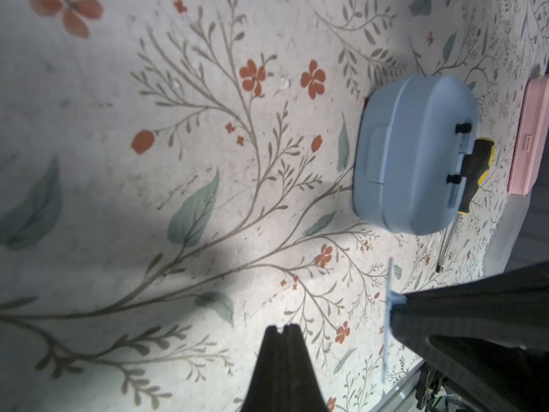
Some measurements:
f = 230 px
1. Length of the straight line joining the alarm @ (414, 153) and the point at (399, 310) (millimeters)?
approx. 72mm
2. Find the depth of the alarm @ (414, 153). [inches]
approx. 4.6in
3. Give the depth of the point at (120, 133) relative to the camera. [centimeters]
approx. 7.4cm
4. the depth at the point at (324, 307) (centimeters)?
approx. 15.7cm
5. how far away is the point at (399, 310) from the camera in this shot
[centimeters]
approx. 10.2cm
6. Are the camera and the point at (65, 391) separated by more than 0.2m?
no
